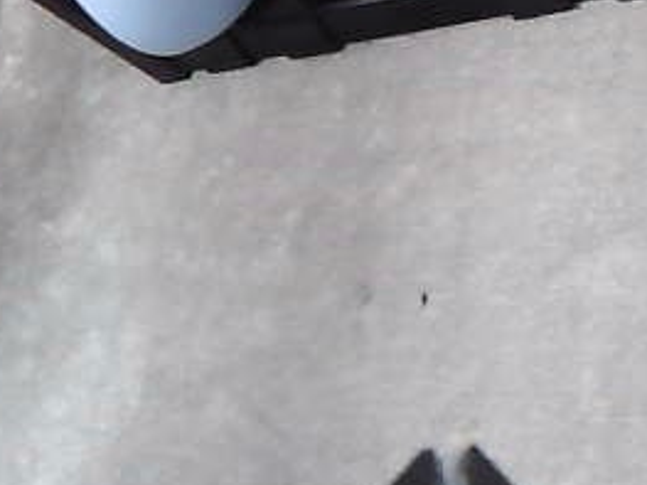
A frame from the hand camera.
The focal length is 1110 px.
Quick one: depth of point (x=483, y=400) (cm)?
37.1 centimetres
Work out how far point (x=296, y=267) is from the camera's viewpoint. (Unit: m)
0.433 metres
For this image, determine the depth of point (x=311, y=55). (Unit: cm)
46.2 centimetres
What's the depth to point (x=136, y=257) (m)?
0.482 metres
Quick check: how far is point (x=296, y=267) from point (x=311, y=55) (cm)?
9.1 centimetres
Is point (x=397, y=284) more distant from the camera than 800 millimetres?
nope
